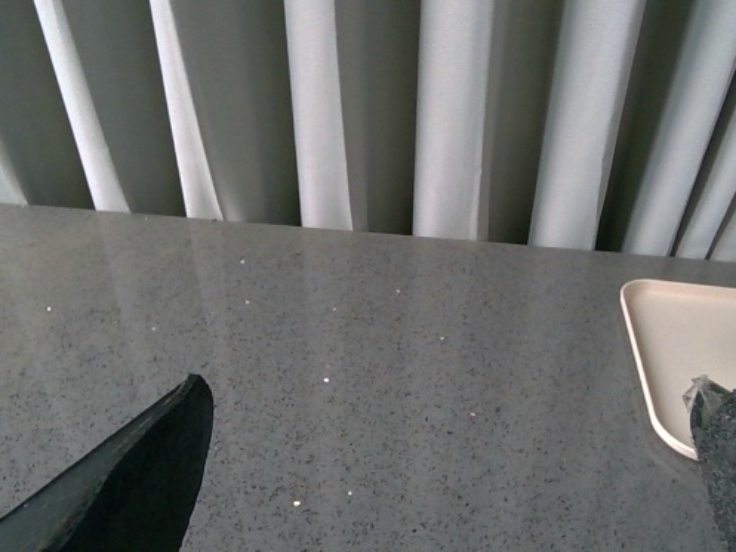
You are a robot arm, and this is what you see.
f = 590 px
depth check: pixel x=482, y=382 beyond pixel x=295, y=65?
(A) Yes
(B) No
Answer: (B)
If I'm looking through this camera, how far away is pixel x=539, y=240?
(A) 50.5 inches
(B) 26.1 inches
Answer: (B)
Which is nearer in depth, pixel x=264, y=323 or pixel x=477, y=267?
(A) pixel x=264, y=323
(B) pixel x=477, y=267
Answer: (A)
